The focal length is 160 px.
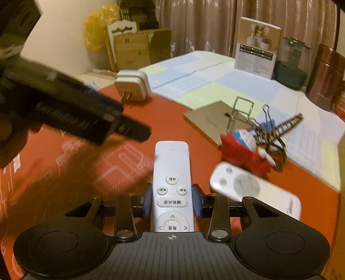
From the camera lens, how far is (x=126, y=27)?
1.100m

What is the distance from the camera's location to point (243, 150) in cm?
15.7

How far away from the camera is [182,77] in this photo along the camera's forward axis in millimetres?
379

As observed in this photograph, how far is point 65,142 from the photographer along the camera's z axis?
0.715 feet

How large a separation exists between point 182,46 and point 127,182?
1717 millimetres

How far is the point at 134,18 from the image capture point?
4.099 ft

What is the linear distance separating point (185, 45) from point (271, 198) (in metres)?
1.728

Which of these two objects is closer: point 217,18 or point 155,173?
point 155,173

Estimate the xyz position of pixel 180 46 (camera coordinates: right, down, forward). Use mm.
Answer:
(93, -1095, 1479)

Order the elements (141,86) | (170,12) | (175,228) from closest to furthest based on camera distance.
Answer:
(175,228)
(141,86)
(170,12)

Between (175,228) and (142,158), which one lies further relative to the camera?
(142,158)

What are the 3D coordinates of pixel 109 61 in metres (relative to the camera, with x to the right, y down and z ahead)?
(-0.533, -0.756, 1.167)

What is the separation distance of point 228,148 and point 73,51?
1.642 metres

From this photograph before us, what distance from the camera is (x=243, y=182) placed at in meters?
0.155

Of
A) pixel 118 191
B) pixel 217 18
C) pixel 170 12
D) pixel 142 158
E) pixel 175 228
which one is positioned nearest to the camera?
pixel 175 228

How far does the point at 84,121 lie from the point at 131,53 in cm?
118.6

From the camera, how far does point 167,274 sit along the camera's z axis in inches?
1.48

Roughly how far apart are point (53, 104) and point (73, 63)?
1633 mm

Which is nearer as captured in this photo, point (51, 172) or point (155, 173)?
point (155, 173)

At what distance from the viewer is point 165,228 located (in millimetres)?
113

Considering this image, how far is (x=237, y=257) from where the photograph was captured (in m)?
0.043

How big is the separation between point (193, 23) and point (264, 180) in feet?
5.390

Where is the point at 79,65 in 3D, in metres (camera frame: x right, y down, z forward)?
(-0.906, -0.822, 1.242)
